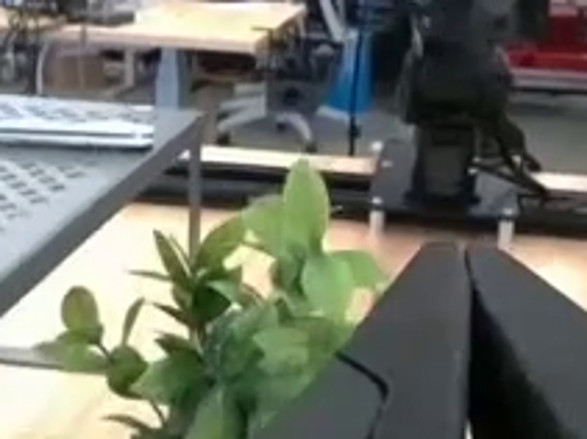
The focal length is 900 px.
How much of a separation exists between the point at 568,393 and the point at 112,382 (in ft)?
0.88

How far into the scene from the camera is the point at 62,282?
24.97 inches

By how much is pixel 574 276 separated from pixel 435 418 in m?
0.64

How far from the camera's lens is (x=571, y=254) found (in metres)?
0.70

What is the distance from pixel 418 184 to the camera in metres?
0.77

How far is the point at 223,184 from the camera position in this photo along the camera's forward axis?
795 millimetres

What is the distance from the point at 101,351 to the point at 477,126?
480 millimetres

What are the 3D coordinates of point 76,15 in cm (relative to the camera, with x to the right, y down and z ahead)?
(-51.3, -49.0, 217.4)

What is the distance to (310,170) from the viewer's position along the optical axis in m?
0.28

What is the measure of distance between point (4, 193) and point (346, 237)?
0.41 m

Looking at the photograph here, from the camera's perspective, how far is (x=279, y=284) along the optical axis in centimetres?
29.0

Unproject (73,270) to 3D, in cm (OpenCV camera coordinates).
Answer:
(-15.1, 3.4, 65.1)

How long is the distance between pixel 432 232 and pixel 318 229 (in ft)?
1.53

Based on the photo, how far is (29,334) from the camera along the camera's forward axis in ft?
1.84

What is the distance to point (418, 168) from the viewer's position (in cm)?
76.9

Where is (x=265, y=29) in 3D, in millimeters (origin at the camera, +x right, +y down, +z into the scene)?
(-63, -455, 2137)

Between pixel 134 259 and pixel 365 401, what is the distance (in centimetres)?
61.9

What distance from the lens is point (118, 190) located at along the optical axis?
372mm
